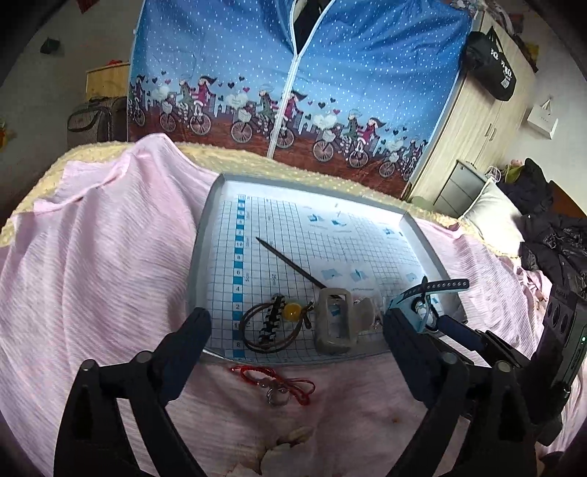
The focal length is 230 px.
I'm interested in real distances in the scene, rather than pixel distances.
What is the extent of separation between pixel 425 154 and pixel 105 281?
1.341 m

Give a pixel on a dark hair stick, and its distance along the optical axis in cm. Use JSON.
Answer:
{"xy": [290, 262], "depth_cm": 25.5}

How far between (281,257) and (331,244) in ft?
0.277

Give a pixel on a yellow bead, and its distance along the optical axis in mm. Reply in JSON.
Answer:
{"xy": [292, 312], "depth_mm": 197}

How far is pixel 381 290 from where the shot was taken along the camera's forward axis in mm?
276

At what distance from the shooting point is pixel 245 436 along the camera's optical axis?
0.389ft

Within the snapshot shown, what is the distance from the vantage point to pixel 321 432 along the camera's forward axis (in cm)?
13.3

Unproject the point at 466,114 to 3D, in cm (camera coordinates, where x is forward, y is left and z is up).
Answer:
(80.5, -95.1, 73.6)

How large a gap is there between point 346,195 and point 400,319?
0.978ft

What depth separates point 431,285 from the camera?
0.646ft

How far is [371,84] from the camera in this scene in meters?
0.709

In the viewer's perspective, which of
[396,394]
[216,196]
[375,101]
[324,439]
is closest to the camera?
[324,439]

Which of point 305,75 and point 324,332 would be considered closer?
point 324,332

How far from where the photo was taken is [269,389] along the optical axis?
0.520 feet

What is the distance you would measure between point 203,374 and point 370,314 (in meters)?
0.151

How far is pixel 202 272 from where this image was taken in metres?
0.203

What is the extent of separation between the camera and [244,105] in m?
0.767

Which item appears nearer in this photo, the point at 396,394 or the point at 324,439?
the point at 324,439

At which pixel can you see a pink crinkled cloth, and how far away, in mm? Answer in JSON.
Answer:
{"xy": [110, 257], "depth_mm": 169}

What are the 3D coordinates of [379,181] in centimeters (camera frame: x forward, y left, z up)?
(107.1, -43.5, 33.7)

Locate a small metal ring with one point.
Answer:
(279, 397)
